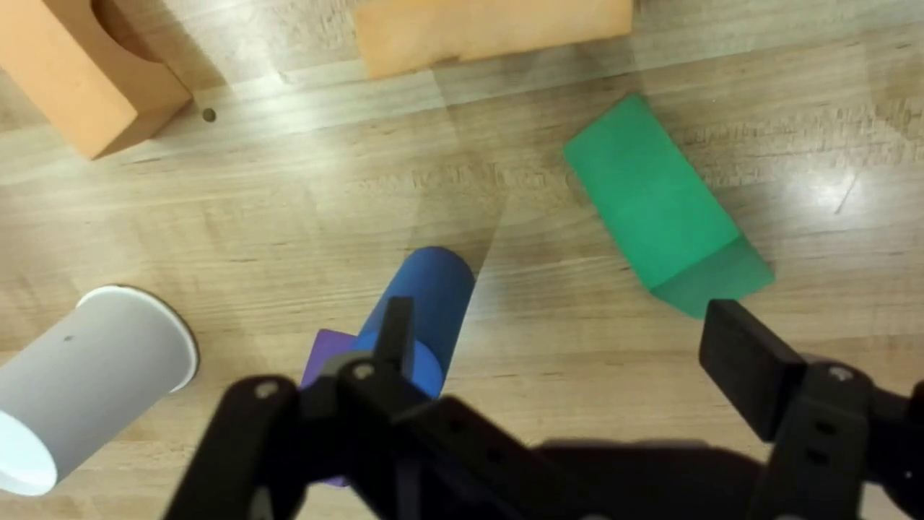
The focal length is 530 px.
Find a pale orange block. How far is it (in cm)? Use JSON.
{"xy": [107, 94], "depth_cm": 21.4}
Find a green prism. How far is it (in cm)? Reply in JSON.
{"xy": [697, 264], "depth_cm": 18.1}
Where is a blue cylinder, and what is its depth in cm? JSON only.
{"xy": [434, 279], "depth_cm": 22.8}
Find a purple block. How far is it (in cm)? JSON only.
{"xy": [332, 341], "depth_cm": 29.1}
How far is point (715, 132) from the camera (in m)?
0.215
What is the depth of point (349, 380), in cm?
10.9
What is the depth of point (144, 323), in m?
0.295
